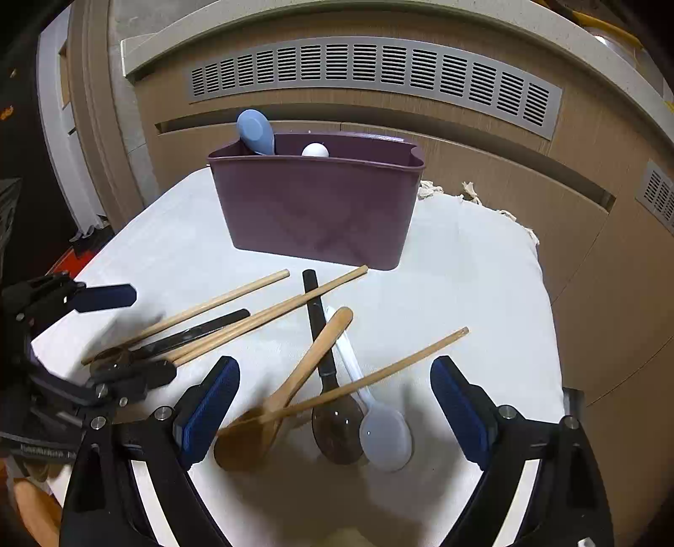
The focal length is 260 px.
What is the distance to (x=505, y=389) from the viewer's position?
15.8 cm

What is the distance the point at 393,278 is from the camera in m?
0.235

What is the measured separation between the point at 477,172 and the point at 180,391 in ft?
1.339

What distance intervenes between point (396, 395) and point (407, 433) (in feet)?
0.096

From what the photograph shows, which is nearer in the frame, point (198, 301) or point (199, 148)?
point (198, 301)

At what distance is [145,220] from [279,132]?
254 mm

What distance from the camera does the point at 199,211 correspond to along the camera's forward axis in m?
0.319

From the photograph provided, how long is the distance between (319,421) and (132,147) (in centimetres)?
67.3

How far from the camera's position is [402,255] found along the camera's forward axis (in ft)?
0.842

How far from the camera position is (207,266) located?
9.60 inches

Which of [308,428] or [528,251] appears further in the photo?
[528,251]

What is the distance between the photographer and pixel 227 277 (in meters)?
0.235

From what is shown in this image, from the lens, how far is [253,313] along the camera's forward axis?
208 mm

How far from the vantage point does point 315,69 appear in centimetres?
26.0

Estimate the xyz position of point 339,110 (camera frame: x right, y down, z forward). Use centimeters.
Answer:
(0.6, -24.6, 30.5)

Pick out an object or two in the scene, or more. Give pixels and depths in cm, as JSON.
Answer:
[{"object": "white spoon", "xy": [383, 434], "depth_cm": 13.6}, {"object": "wooden spoon", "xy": [312, 362], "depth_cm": 17.1}, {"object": "thin wooden stick", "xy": [379, 375], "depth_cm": 17.0}, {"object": "grey vent grille", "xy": [371, 67], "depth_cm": 23.9}]

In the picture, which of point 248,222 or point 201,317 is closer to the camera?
point 201,317

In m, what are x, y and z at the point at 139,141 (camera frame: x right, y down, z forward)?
(-0.468, -0.345, 0.413)
